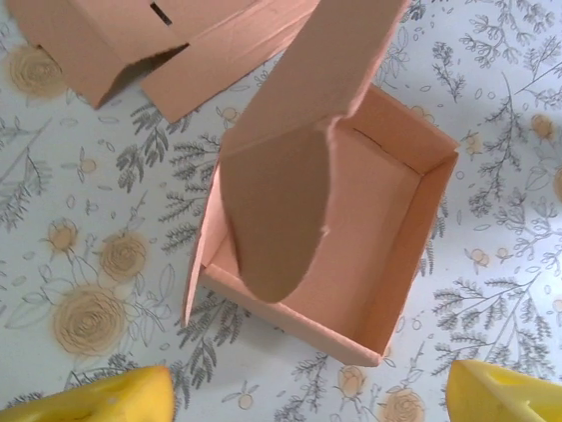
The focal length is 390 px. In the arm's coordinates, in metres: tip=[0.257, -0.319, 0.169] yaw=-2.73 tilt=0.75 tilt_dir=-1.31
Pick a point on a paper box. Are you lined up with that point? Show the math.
Paper box: pixel (335, 230)
Spot straight below the gripper: (276, 367)
Error right in the picture: about 0.036 m
Error up in the picture: about 0.083 m
Picture right, in the arm's axes = (cos(yaw), sin(yaw)) = (cos(-2.73), sin(-2.73)) = (-0.916, -0.400)
Picture up, in the arm's axes = (-sin(yaw), cos(yaw)) = (0.400, -0.916)
Move = error right * picture right + error up * picture up = 0.036 * (-0.916, -0.400) + 0.083 * (0.400, -0.916) = (0.000, -0.090) m
Goal = tip + move = (0.257, -0.319) + (0.000, -0.090) = (0.257, -0.409) m
Length of the move = sqrt(0.000^2 + (-0.090)^2) = 0.090 m
Lined up (within 0.02 m)? 0.090 >= 0.02, so no
